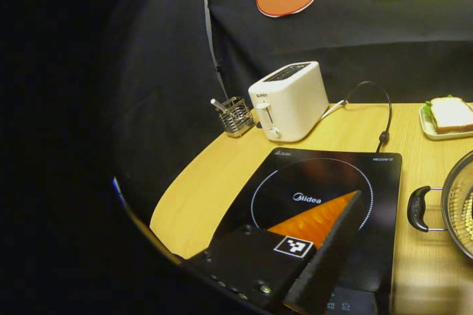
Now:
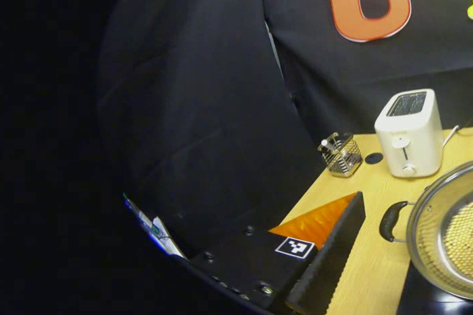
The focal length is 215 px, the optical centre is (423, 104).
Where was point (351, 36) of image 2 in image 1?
[266, 11]
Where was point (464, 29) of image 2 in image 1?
[370, 8]
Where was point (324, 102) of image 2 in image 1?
[242, 72]
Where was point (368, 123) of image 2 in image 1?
hidden
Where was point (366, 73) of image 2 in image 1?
[274, 46]
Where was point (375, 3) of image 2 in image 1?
out of view
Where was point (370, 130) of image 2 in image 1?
hidden
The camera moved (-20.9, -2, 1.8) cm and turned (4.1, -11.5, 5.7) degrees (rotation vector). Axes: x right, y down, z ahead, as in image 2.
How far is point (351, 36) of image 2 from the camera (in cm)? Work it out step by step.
Same point in image 1: (266, 11)
Lens distortion: too large to triangulate
Depth by eye ≈ 62.0 cm
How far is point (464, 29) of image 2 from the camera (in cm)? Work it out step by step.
Same point in image 1: (370, 8)
Lens distortion: too large to triangulate
Depth by eye ≈ 58.6 cm
